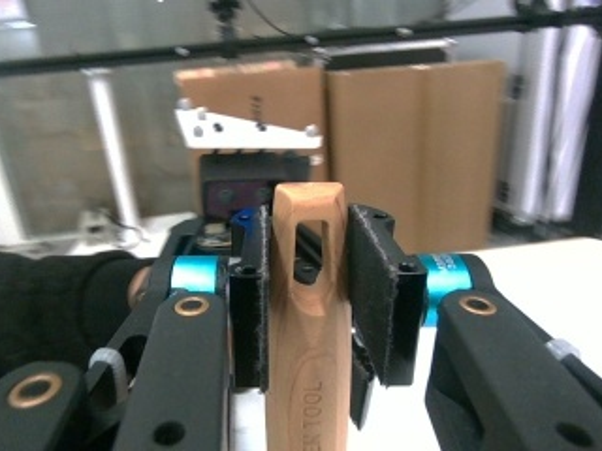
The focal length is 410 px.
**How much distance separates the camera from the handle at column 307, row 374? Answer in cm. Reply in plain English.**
Seen from the camera, the handle at column 307, row 374 lies at a depth of 10.9 centimeters.

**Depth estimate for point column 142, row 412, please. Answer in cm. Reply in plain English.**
The range from the camera to point column 142, row 412 is 4.6 centimeters.

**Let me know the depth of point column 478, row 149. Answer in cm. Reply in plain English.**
Point column 478, row 149 is at a depth of 190.6 centimeters.

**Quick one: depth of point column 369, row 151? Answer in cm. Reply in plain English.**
The estimated depth of point column 369, row 151 from the camera is 182.2 centimeters.

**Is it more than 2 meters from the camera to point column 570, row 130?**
no

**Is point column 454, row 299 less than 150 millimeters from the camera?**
yes

